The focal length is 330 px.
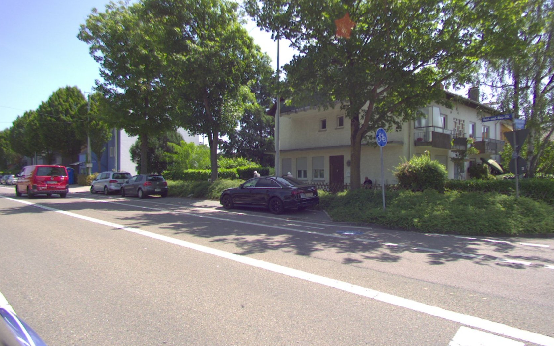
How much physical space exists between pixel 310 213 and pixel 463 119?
17.6 metres

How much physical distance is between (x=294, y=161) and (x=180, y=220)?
16258mm

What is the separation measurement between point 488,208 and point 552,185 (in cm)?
629

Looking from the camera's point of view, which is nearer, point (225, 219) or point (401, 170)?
point (225, 219)

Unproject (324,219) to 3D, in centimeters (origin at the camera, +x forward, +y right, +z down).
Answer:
(1160, 169, 159)

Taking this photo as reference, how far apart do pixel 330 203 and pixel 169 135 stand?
24.8m

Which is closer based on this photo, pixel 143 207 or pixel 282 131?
pixel 143 207

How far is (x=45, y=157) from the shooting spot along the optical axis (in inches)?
2199

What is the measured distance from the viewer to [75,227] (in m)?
8.97

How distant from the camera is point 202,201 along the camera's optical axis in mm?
19139

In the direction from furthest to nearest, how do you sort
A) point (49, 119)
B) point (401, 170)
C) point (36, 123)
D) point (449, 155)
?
point (36, 123)
point (49, 119)
point (449, 155)
point (401, 170)

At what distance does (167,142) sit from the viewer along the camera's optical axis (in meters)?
33.5

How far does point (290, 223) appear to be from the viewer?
10720 millimetres

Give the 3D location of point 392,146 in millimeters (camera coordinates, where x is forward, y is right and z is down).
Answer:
(19211, 6844, -1507)

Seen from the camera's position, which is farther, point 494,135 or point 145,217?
point 494,135

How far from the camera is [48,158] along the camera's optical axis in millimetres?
55533

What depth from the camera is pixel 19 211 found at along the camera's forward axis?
13379 mm

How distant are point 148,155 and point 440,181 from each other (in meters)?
27.2

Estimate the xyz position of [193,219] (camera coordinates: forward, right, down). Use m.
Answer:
(11.04, -2.77, 1.50)

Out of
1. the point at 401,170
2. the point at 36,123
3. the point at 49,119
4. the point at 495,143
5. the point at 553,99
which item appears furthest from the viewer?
the point at 36,123

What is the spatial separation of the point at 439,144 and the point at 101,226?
693 inches

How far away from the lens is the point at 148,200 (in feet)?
66.8

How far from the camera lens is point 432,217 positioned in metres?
9.43
